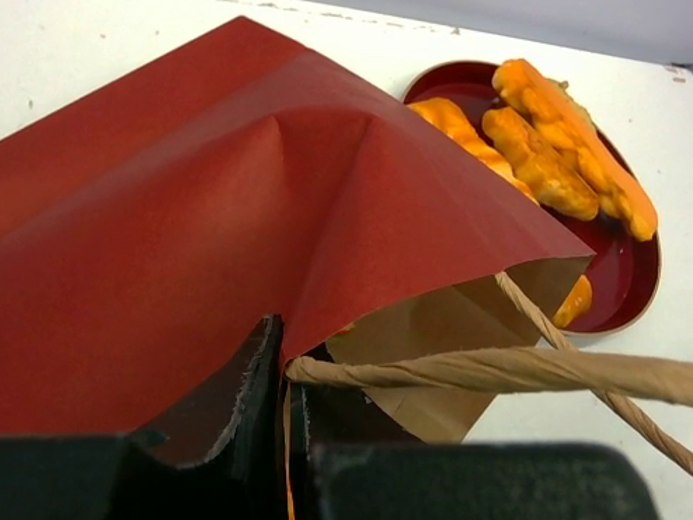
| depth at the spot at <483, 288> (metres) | 0.204 |
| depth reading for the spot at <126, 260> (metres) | 0.241 |
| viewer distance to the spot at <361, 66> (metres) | 0.531 |
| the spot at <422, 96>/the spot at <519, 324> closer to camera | spot at <519, 324> |
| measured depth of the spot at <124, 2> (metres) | 0.448 |
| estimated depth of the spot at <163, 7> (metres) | 0.463 |
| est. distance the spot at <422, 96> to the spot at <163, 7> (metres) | 0.254 |
